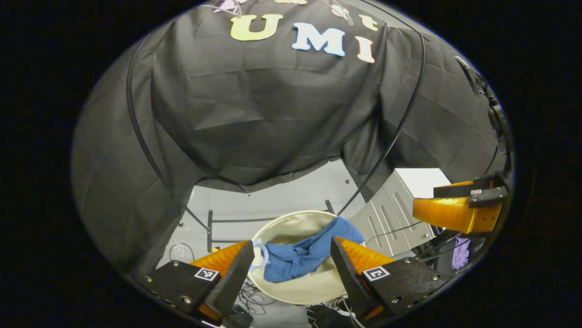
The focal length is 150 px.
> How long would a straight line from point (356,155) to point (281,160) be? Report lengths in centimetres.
67.9 centimetres
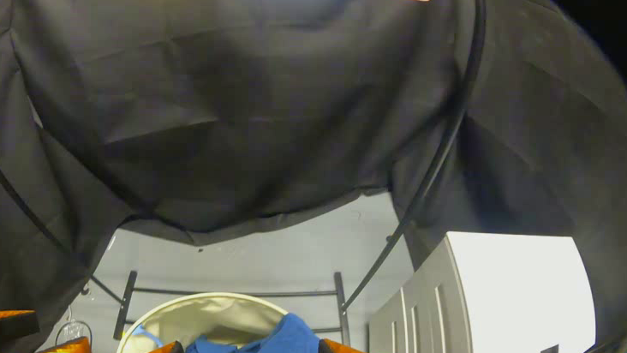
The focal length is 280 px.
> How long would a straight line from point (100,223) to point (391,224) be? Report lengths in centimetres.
114.4 centimetres
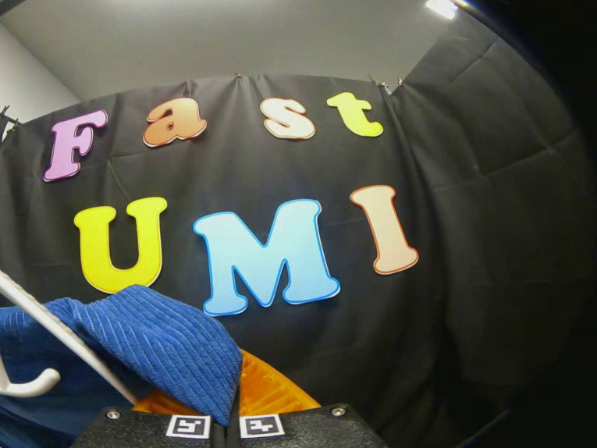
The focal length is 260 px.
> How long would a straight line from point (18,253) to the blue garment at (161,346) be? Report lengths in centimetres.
78.7 centimetres
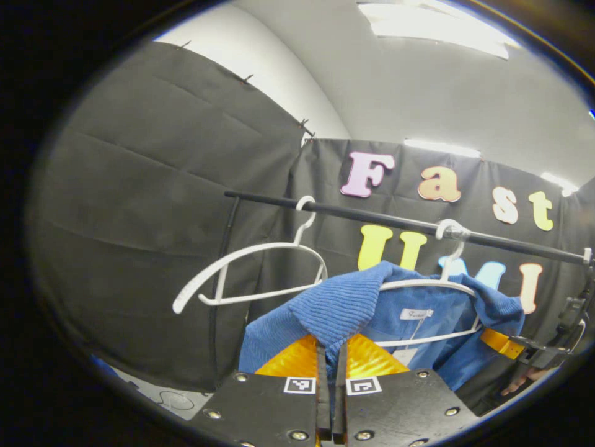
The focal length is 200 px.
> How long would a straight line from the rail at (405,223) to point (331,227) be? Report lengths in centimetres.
78.1 centimetres
